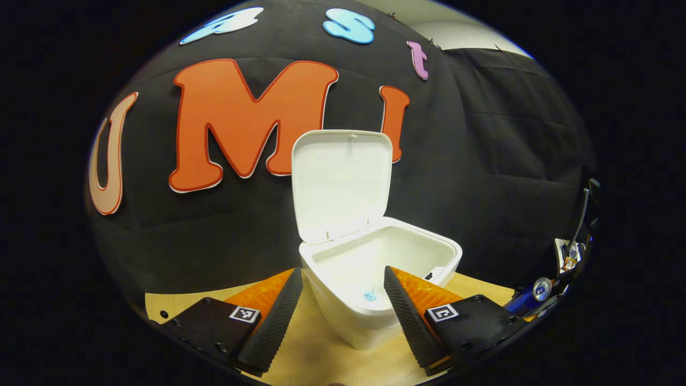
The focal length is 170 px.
* **the spot at pixel (241, 143) depth value:** 28 cm
* **measured depth of the spot at pixel (334, 105):** 36 cm
* **the spot at pixel (468, 144)-the spot at pixel (373, 191) closer to camera:** the spot at pixel (373, 191)
